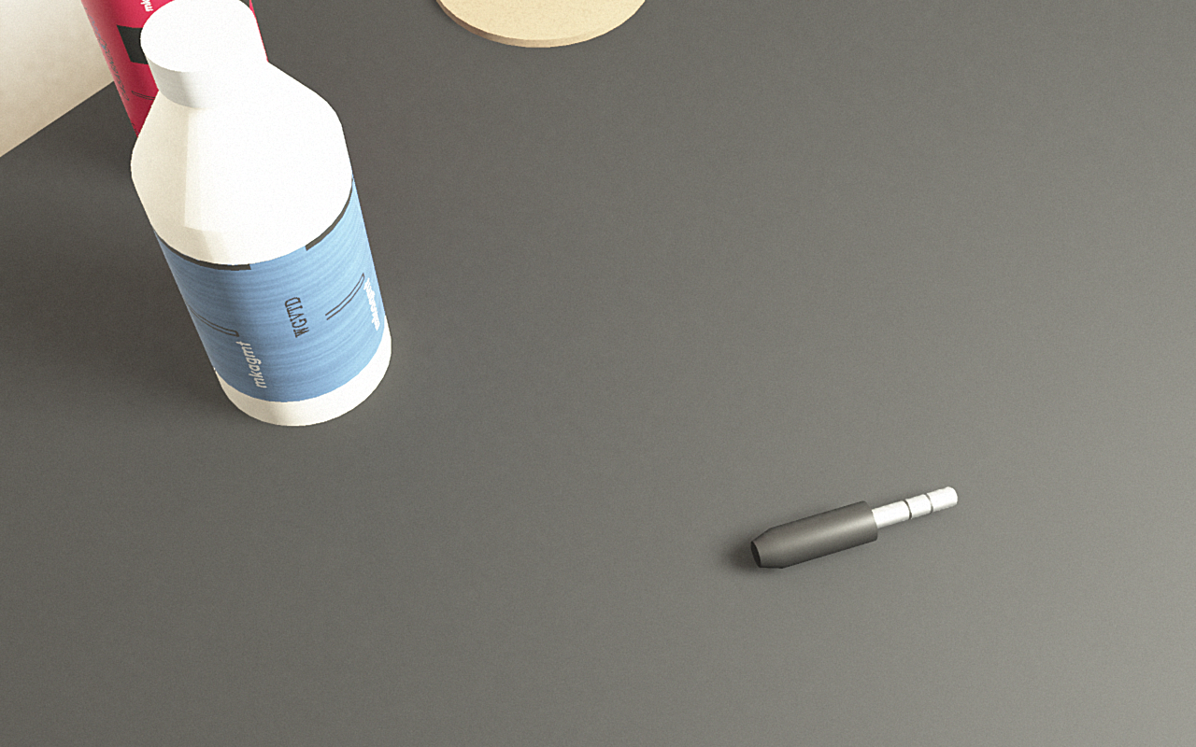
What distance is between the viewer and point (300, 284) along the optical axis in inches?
15.79

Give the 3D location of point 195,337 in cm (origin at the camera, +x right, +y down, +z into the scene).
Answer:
(-14.4, -1.3, 48.0)

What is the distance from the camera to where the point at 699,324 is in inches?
18.97

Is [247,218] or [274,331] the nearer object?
[247,218]

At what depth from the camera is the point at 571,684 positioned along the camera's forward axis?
16.01 inches

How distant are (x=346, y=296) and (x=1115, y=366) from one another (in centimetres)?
26.6

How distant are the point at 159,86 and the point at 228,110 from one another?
0.061ft

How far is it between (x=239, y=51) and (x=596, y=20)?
24.5 centimetres

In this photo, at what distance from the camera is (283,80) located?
0.378m

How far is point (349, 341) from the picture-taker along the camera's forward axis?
0.437 meters

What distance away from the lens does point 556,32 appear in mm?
563

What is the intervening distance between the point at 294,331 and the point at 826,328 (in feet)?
0.614

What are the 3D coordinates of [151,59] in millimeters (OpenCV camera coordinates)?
(-116, -82, 348)

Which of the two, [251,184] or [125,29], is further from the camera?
[125,29]

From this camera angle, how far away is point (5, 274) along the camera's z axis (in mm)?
497

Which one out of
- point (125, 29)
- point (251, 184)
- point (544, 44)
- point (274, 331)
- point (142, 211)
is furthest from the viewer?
point (544, 44)

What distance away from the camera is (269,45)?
56.5cm
